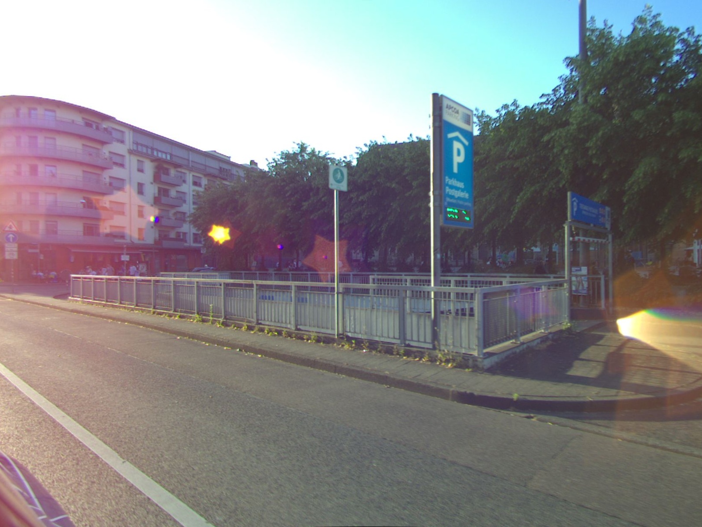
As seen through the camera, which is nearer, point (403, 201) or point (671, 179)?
point (671, 179)

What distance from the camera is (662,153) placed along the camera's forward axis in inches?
449

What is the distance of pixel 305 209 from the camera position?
80.6 ft

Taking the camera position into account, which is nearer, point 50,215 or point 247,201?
point 247,201

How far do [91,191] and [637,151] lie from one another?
169ft

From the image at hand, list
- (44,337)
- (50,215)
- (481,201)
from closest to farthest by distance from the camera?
1. (44,337)
2. (481,201)
3. (50,215)

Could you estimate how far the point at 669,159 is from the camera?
36.4 feet

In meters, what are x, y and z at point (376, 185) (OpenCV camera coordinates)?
(1.29, -3.78, 21.73)

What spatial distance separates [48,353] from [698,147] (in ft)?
47.8

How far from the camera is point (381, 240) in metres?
21.2

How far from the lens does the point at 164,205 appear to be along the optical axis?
2310 inches

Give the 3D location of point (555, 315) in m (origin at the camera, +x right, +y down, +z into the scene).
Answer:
(3.88, 0.97, 8.15)

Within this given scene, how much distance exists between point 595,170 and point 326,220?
1470 centimetres

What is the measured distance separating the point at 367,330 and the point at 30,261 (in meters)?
47.7

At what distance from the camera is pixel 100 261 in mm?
50883

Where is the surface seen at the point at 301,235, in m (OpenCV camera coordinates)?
(-2.88, -1.62, 25.73)

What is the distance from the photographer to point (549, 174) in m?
14.2

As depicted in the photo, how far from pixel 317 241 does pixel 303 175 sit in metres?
4.46

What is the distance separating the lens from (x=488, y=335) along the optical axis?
9930 millimetres

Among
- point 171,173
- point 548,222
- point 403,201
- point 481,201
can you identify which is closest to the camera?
point 548,222

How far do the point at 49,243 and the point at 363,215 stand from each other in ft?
130

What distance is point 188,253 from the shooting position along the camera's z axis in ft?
213

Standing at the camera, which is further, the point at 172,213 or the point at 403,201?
the point at 172,213
